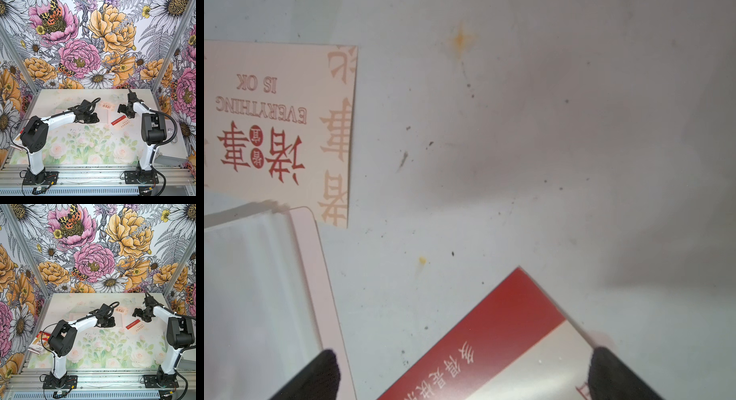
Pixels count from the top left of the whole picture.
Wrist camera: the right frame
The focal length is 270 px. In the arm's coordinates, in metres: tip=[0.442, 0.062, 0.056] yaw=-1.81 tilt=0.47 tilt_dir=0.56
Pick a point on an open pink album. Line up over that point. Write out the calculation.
Open pink album: at (310, 271)
Spot straight below the gripper: (495, 297)
Offset right in the picture ≈ -0.125 m
Offset up in the picture ≈ -0.004 m
Picture right, in the arm's axes = (cos(yaw), sin(yaw)) = (cos(-1.81), sin(-1.81)) = (-0.237, -0.972)
Picture up, in the arm's axes = (-sin(yaw), cos(yaw)) = (0.972, -0.237)
Move = offset right × picture right + offset up × picture up = -0.125 × (-0.237, -0.972) + (-0.004) × (0.972, -0.237) = (0.026, 0.122) m
New position = tip + move = (0.442, 0.062) + (0.026, 0.122) = (0.468, 0.184) m
Distance to move = √(0.026² + 0.122²) = 0.125 m
Already lined up (within 0.02 m)? 0.125 ≥ 0.02, so no
